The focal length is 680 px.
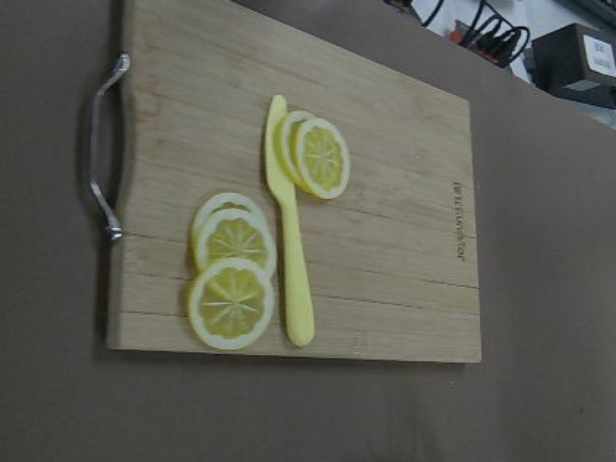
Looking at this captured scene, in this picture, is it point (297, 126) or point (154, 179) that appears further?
point (297, 126)

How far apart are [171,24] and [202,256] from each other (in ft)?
0.490

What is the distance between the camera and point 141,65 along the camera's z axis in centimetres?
41.0

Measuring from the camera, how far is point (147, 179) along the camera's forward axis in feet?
1.315

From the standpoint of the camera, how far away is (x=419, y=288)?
541 millimetres

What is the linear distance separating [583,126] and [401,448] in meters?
0.465

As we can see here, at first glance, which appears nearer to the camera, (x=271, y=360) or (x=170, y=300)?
(x=170, y=300)

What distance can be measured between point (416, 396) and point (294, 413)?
124mm

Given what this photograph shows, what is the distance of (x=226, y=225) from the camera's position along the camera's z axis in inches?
16.61

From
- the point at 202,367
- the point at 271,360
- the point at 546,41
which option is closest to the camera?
the point at 202,367

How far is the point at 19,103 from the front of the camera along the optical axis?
37.6 cm

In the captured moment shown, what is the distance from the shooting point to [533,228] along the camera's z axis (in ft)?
2.256

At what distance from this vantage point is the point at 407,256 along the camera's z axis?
21.17 inches

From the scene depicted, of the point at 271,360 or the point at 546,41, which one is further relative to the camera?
the point at 546,41

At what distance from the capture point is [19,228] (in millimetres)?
366

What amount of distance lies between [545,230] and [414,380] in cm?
25.4

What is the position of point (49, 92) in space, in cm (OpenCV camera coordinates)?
(-14.7, -7.9, 38.7)

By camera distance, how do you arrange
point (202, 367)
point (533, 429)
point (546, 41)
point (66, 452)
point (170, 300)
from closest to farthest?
point (66, 452) → point (170, 300) → point (202, 367) → point (533, 429) → point (546, 41)

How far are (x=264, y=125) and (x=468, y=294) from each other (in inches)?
9.43

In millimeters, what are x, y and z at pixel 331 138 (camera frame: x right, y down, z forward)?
(17, -67, 491)

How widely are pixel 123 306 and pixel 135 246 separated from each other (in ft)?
0.114

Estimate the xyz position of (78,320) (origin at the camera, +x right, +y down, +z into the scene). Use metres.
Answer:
(-0.127, 0.050, 0.379)

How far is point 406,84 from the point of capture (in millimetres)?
569
